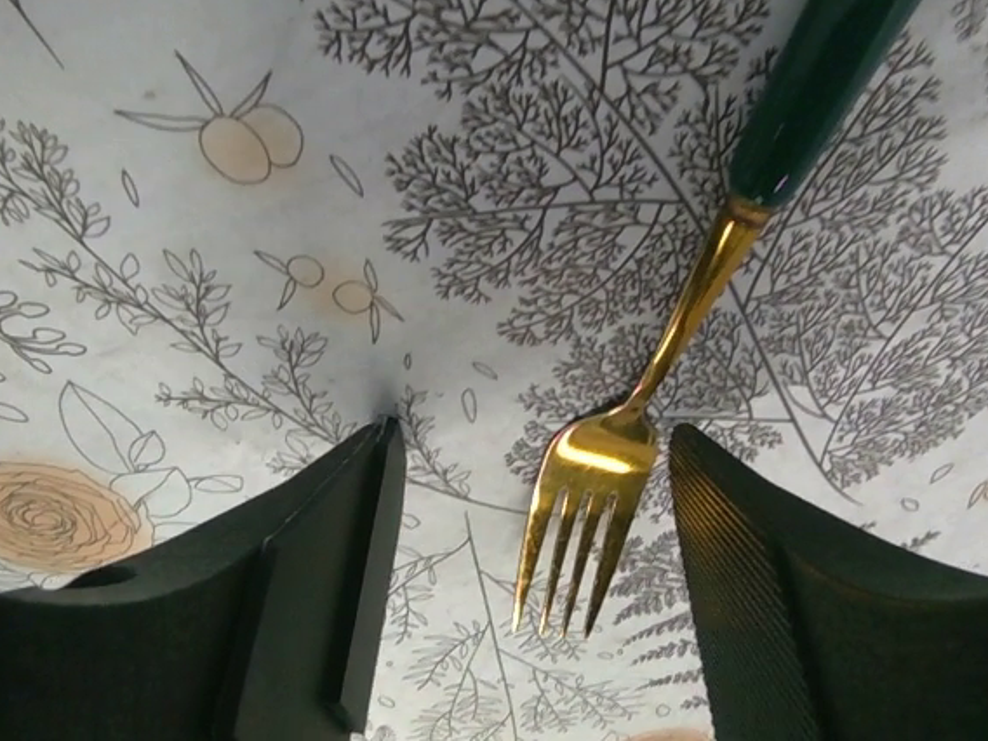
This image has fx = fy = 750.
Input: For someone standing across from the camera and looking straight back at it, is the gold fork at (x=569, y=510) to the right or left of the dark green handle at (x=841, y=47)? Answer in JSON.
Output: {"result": "right"}
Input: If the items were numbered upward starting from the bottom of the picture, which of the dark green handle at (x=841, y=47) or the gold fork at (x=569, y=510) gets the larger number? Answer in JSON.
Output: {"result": "the dark green handle"}
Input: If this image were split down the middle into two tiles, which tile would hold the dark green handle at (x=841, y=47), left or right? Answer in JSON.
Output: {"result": "right"}
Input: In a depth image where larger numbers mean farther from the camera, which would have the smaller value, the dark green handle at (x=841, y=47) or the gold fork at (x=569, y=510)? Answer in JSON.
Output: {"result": "the dark green handle"}
